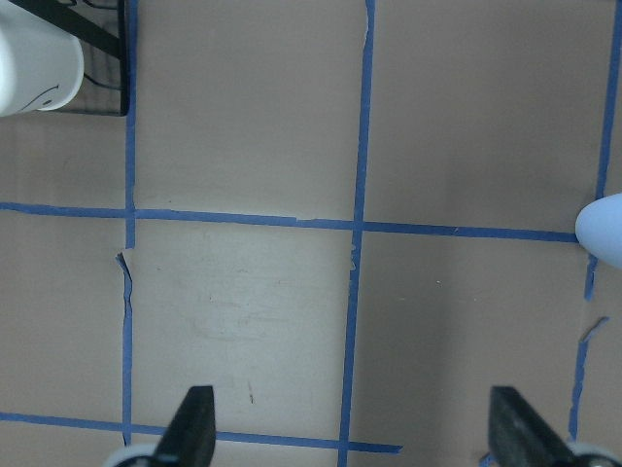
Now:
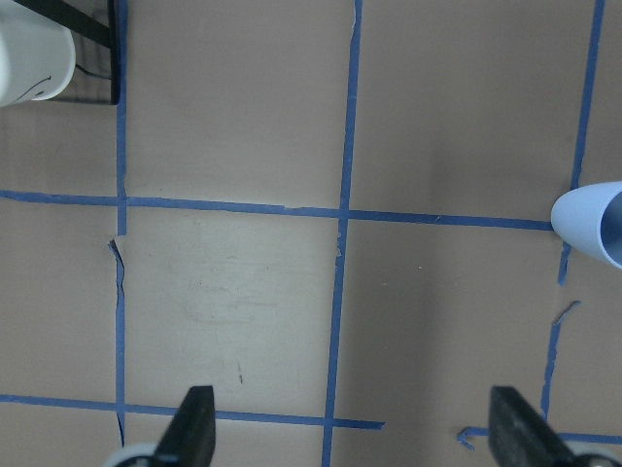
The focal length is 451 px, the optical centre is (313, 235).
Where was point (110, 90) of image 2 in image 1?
[119, 101]
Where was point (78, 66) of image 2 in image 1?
[87, 76]
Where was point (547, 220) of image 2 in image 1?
[571, 231]
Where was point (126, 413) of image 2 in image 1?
[133, 434]
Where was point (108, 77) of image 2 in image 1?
[117, 88]
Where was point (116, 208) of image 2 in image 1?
[124, 221]
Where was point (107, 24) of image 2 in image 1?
[117, 35]
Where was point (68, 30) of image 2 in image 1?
[76, 39]
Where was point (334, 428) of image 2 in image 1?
[349, 452]
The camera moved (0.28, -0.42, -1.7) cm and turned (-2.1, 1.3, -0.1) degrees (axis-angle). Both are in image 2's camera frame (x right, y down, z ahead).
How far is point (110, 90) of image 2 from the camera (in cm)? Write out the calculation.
Match in image 1: (119, 101)
Lens distortion: small
Corrected for the turn = (119, 101) rotated by (2.1, -1.3, 0.1) degrees = (105, 81)
Disparity in y = 81 − 90 = -9 px, too small to triangulate
Depth by eye ≈ 46.6 cm
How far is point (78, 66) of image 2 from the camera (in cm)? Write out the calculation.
Match in image 1: (87, 76)
Lens distortion: small
Corrected for the turn = (87, 76) rotated by (2.1, -1.3, 0.1) degrees = (71, 55)
Disparity in y = 55 − 66 = -11 px
Pixels from centre = 55 − 235 = -180 px
Depth = (focal length × move down − pixels from centre × move ahead) / disparity = (451 × (-0.42) − (-180) × (-1.7)) / (-11) = (-189.42 − 306) / (-11) = -495.42 / (-11) = 45.0 cm
